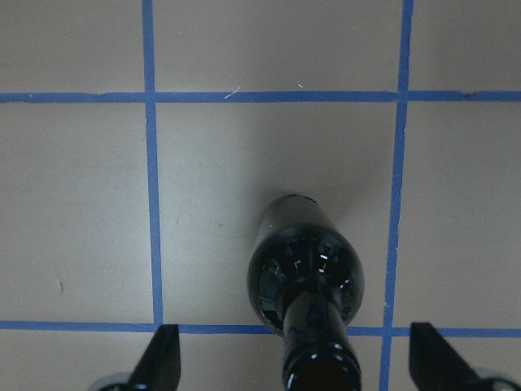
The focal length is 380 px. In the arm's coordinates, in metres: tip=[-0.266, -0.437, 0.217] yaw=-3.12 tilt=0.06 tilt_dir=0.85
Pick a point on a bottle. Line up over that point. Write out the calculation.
Bottle: at (304, 273)
Spot straight below the gripper: (291, 331)
Gap right in the picture ≈ 0.009 m
Gap up in the picture ≈ 0.009 m
Picture right, in the arm's axes = (cos(yaw), sin(yaw)) = (cos(-3.12), sin(-3.12)) = (-1.000, -0.022)
Picture up, in the arm's axes = (-sin(yaw), cos(yaw)) = (0.022, -1.000)
Move = gap right · picture right + gap up · picture up = 0.009 · (-1.000, -0.022) + 0.009 · (0.022, -1.000) = (-0.009, -0.009) m
Target = tip + move = (-0.266, -0.437) + (-0.009, -0.009) = (-0.275, -0.446) m
Distance to move = √((-0.009)² + (-0.009)²) = 0.013 m
Already lined up (within 0.02 m)? 0.013 < 0.02, so yes
